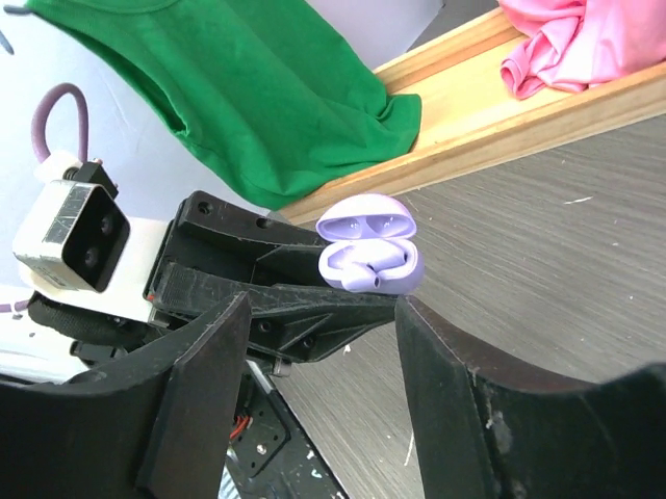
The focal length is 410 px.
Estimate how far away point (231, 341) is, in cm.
12.4
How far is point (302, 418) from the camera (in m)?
0.468
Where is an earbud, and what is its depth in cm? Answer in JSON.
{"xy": [359, 278], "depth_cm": 18.2}
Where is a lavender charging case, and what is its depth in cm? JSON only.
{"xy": [368, 228], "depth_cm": 18.8}
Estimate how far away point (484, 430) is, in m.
0.067
